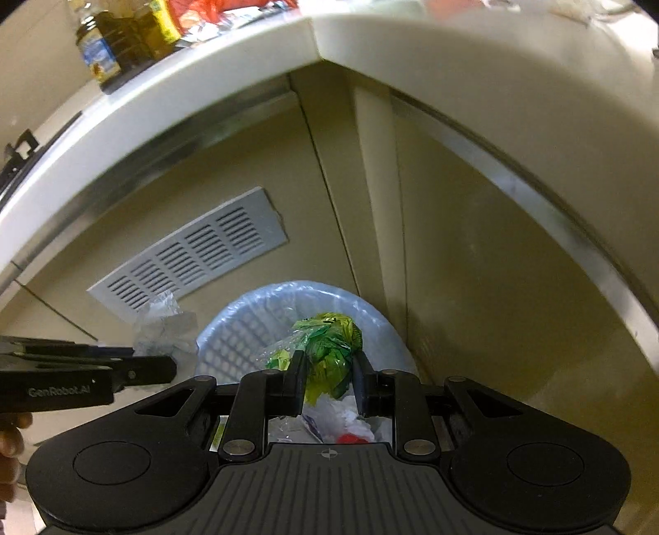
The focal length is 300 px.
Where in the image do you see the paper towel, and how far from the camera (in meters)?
[165,329], 0.186 meters

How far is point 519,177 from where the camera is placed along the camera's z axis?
4.08 inches

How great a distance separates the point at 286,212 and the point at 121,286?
8.09 inches

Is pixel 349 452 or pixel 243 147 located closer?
pixel 349 452

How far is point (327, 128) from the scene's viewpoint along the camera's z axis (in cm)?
25.7

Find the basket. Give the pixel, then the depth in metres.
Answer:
(231,329), 0.342 metres

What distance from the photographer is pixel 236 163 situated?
0.250m

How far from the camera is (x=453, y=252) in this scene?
0.205 m

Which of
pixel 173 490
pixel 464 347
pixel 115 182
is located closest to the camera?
pixel 173 490

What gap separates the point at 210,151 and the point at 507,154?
22.9 cm

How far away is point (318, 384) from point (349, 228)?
258 millimetres

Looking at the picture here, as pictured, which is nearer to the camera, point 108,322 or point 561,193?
point 561,193

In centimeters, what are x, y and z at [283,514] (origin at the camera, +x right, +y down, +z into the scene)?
(-0.7, 3.8, 3.9)

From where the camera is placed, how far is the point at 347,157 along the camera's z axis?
0.950 feet

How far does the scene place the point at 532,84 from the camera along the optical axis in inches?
2.12

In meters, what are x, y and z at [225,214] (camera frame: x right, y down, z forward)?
(-0.099, -0.068, 0.287)

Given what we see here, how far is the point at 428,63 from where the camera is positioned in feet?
0.292

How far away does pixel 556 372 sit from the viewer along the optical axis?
0.128 m

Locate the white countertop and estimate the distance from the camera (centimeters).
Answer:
(206,82), 16.8 centimeters

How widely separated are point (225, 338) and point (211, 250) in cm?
10.5
